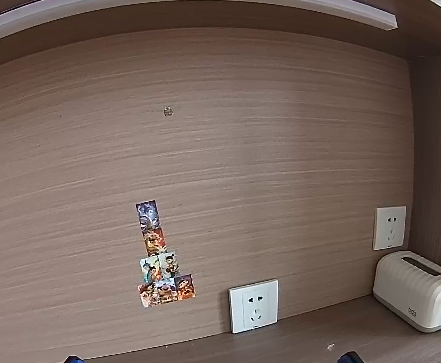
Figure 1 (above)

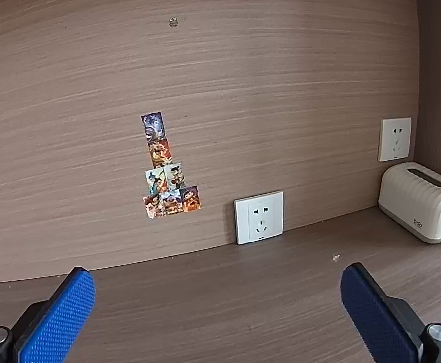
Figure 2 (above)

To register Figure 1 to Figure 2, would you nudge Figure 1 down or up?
up
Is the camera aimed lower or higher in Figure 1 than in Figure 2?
higher
